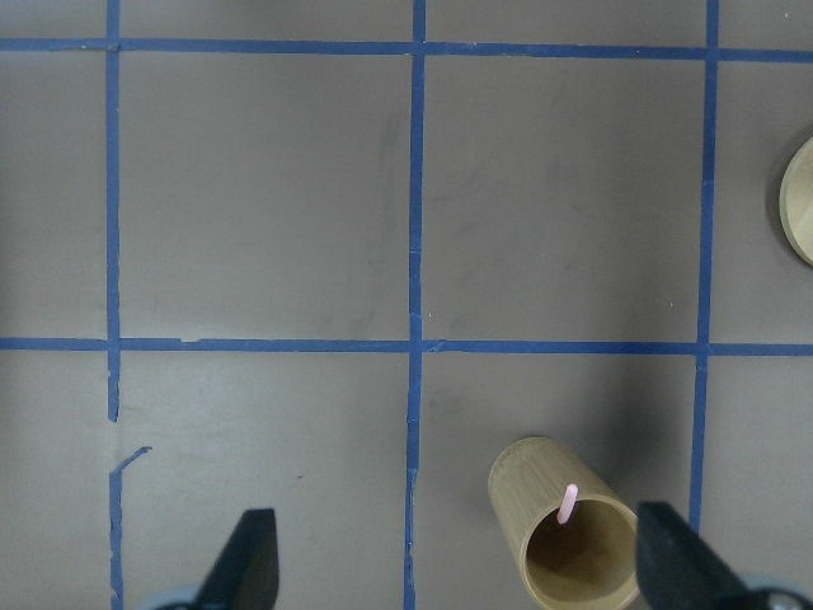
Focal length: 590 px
With the gripper as reference, the cylinder at pixel 577,564 sits to the right.
Looking down the gripper's axis, the fingertips are behind the cylinder at pixel 577,564 by 25.3 cm.
